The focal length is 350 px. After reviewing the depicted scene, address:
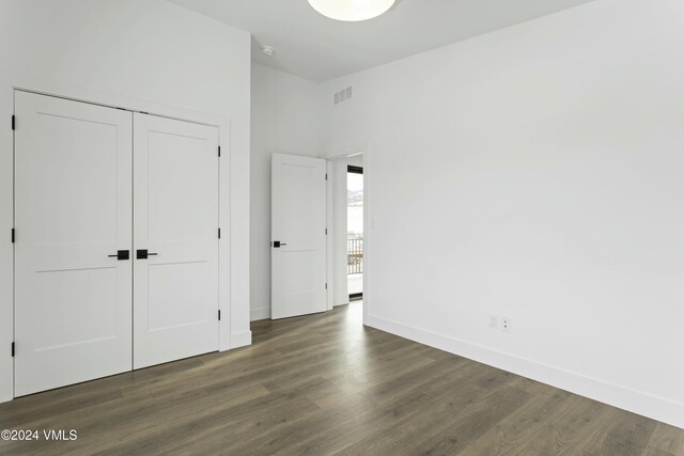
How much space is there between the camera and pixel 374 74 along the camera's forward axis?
4.29m

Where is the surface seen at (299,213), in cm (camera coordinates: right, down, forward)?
(-57, -20, 469)

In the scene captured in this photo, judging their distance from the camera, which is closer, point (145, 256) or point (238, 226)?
point (145, 256)

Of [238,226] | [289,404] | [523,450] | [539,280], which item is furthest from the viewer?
[238,226]

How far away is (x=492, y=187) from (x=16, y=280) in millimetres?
3828

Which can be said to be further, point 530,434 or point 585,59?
point 585,59

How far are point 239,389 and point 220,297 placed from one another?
1056 millimetres

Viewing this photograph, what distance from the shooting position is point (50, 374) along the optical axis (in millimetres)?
2615

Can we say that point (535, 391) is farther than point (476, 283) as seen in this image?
No

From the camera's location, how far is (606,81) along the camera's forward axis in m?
2.60

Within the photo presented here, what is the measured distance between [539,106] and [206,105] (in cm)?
297

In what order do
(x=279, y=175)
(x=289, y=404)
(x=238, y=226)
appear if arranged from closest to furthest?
1. (x=289, y=404)
2. (x=238, y=226)
3. (x=279, y=175)

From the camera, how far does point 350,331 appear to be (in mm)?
4082

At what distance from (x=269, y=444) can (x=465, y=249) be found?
2.38m

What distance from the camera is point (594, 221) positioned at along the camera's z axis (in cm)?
264

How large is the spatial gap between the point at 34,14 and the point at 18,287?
1.96 meters

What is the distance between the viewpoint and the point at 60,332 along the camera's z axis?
2.66m

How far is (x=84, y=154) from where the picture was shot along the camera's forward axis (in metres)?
2.73

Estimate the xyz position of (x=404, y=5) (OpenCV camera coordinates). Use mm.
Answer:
(528, -1877, 2957)

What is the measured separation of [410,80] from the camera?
3906 millimetres

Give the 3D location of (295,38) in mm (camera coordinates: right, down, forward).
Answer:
(-484, -1968, 3643)

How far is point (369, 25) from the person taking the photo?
3295 millimetres

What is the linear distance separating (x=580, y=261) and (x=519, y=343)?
0.87 metres
